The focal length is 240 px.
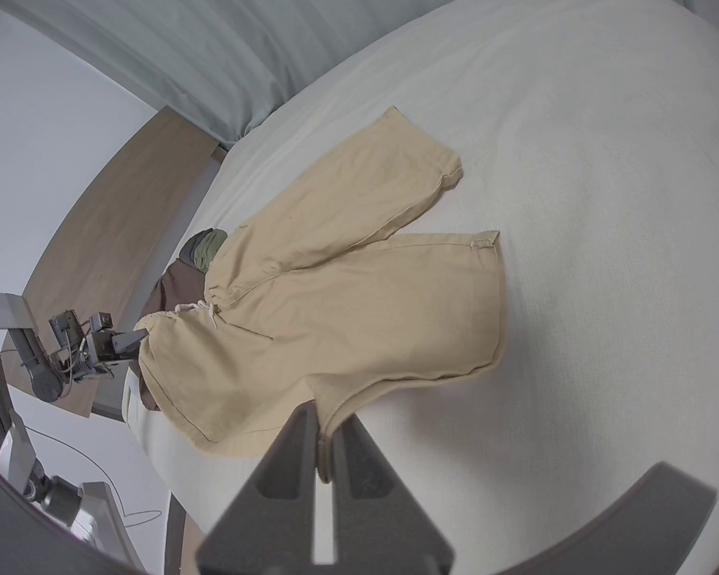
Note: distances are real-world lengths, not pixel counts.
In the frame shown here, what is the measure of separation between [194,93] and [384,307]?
58.81 inches

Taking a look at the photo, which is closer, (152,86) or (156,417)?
(156,417)

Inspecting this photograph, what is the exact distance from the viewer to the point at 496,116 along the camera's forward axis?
9.15 inches

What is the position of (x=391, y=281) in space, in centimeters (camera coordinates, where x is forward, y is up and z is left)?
(22.3, 0.5, -2.9)

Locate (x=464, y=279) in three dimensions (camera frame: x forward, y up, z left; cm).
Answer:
(19.0, 0.5, -8.4)

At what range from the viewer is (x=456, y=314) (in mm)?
180

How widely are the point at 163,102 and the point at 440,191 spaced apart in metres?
1.561

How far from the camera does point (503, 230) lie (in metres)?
0.185

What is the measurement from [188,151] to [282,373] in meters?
1.363

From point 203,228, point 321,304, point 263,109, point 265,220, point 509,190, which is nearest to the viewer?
point 509,190

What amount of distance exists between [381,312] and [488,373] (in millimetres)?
97

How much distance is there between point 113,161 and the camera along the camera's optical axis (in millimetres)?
669

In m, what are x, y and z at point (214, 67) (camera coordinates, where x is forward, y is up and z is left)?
(0.779, 1.061, 0.657)

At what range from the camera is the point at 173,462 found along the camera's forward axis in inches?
11.31

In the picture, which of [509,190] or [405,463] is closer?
[405,463]

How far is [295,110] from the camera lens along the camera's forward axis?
76.9 cm

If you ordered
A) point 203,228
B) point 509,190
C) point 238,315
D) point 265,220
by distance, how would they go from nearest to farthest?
point 509,190 → point 238,315 → point 265,220 → point 203,228

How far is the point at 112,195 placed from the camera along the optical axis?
66.6 cm

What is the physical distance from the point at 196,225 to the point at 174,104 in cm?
86.1

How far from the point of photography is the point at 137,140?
76.1 centimetres

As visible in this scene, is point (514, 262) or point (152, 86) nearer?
point (514, 262)

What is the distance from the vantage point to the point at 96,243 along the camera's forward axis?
606mm

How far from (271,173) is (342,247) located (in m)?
0.430
